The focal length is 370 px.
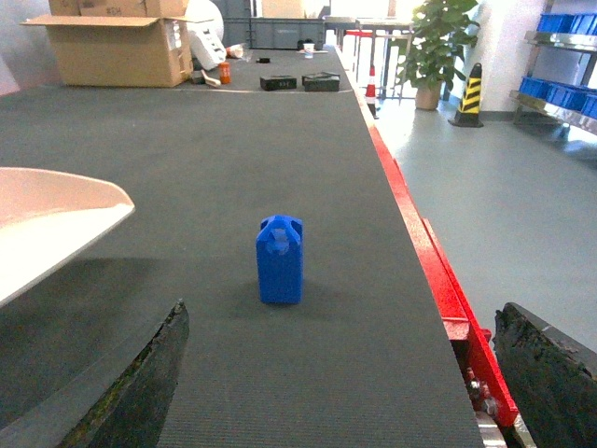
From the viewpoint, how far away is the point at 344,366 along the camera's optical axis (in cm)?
34.1

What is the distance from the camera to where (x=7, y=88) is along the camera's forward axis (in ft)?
4.602

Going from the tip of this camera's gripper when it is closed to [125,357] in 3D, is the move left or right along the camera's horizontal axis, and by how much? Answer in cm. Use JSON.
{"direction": "left", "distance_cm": 4.6}

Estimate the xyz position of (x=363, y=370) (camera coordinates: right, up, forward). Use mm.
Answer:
(53, -129, 338)

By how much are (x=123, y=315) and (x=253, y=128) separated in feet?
2.395

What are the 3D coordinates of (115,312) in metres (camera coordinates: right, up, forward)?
(-0.208, -0.091, 0.403)

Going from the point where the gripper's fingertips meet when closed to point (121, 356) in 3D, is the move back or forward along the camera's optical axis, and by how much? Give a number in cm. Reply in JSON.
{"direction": "back", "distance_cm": 2.5}

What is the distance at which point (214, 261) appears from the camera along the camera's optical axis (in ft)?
1.580

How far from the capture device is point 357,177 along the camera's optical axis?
0.734 meters

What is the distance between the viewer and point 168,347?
0.085m

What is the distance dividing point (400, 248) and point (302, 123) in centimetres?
65.6

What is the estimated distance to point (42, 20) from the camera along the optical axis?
51.78 inches

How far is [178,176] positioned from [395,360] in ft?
1.835

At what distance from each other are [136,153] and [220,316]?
605 millimetres

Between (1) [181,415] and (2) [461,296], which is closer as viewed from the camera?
(1) [181,415]

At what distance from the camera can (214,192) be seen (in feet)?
2.203

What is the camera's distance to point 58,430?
0.058 m

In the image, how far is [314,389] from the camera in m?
0.320

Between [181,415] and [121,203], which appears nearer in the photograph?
[181,415]

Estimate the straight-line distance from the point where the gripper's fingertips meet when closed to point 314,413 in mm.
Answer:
238

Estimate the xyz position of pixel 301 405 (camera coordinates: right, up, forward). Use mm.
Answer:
(-3, -147, 308)

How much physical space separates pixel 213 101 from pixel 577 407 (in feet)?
4.511

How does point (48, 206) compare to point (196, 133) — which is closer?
point (48, 206)

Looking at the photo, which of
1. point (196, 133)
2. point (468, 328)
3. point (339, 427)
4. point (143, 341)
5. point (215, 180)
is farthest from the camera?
point (196, 133)

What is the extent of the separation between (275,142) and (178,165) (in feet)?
0.828

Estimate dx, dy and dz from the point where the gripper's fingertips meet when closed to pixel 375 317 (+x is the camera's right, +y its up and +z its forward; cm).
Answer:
(6.6, -7.1, 29.3)

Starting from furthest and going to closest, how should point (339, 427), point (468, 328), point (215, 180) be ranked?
point (215, 180), point (468, 328), point (339, 427)
